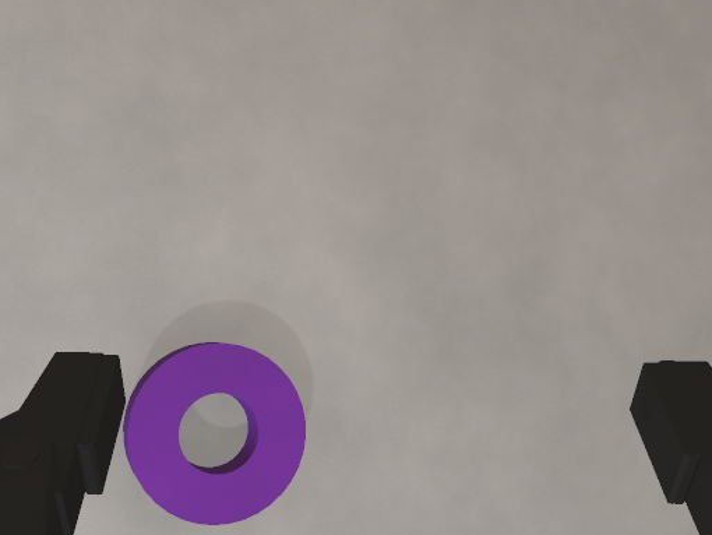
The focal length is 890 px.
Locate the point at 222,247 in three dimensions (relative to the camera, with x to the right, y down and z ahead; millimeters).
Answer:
(-56, -8, 372)

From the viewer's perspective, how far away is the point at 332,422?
1.259 ft

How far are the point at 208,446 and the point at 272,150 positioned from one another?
0.13 metres

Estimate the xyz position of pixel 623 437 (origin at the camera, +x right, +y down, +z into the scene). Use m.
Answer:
(0.127, 0.081, 0.432)

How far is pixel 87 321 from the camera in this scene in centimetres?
35.2

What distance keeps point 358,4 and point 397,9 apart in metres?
0.02

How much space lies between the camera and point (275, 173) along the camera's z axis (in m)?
0.38

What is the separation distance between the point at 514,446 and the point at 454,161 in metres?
0.13

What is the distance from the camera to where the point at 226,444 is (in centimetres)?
36.8

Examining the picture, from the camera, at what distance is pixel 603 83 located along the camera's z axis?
44.0 centimetres

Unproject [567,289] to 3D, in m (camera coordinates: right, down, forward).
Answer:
(0.099, 0.011, 0.427)

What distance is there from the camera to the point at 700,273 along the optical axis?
1.484ft

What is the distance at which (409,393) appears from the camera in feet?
1.30

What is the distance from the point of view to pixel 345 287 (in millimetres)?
390

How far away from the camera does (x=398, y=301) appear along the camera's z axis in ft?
1.30
